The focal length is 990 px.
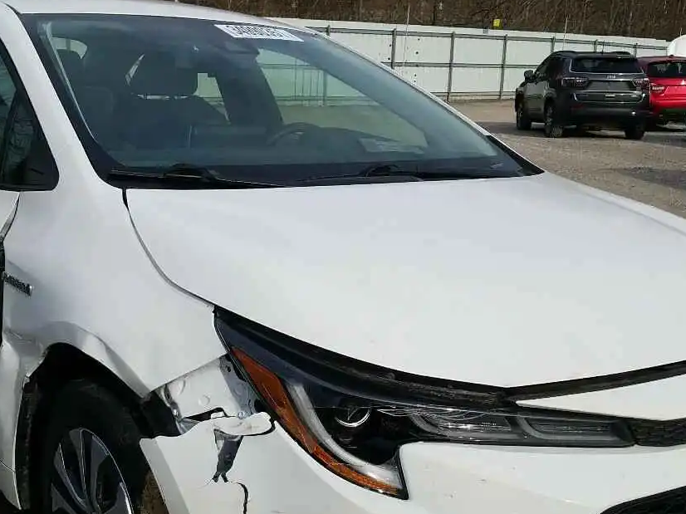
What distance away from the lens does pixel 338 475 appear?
5.96 ft

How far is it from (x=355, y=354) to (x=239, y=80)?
1601 millimetres

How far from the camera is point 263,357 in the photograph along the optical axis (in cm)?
193

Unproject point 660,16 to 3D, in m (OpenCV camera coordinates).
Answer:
(16.83, -12.70, 55.10)

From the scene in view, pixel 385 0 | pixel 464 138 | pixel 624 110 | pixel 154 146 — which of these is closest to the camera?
pixel 154 146

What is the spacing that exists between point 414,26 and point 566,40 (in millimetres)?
8157

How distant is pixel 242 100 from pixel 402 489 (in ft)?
5.54

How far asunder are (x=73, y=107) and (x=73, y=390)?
82cm

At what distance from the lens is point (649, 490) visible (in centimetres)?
188

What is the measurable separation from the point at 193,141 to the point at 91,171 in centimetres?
41

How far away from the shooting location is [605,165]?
14774mm

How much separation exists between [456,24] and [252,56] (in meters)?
43.3

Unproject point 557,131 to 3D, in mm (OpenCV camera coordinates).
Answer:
(4291, -2486, 20460)

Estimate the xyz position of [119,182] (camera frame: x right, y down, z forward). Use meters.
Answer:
(-0.56, -0.19, 2.47)

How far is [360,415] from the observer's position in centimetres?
187

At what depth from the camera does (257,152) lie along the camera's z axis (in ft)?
9.41

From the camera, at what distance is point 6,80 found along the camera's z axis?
2.89m

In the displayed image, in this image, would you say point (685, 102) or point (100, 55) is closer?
point (100, 55)

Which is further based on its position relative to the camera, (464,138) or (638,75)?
(638,75)

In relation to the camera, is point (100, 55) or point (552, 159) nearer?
point (100, 55)

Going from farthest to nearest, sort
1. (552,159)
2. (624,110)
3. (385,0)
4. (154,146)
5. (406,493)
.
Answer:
(385,0) → (624,110) → (552,159) → (154,146) → (406,493)

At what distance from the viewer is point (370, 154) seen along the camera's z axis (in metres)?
3.08

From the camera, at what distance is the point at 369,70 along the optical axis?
3.81 m
